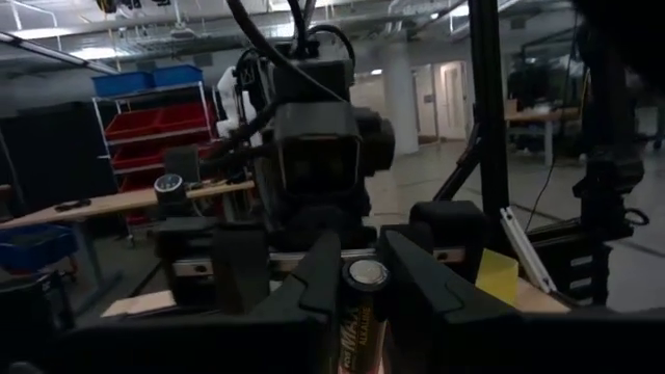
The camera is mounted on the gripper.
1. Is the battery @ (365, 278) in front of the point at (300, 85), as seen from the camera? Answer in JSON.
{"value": true}
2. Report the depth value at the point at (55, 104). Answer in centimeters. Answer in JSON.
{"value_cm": 413.0}
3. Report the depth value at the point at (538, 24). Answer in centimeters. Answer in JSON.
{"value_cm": 479.5}
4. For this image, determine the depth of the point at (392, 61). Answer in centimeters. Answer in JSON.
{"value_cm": 527.6}
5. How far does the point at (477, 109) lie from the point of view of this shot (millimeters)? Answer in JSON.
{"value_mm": 574}
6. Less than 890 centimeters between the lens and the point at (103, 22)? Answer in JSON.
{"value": true}
